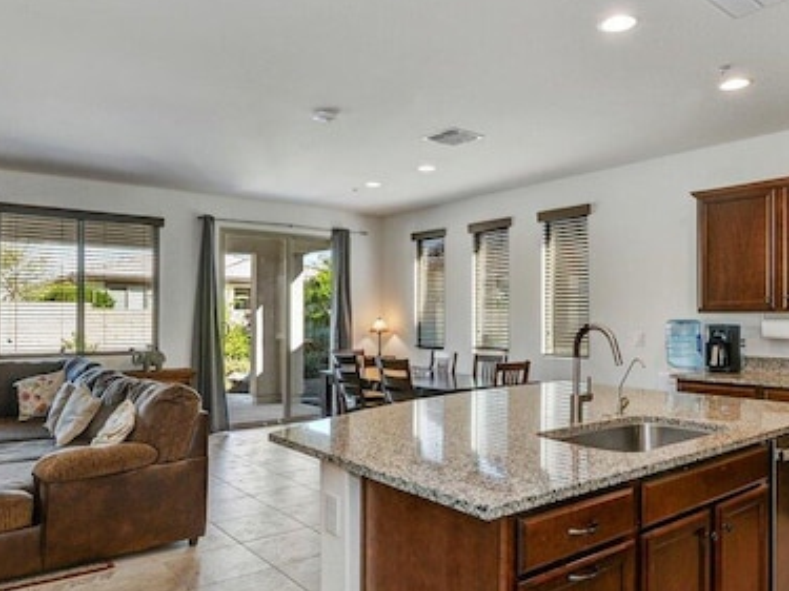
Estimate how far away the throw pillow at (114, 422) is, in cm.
373.0
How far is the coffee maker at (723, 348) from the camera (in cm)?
483.6
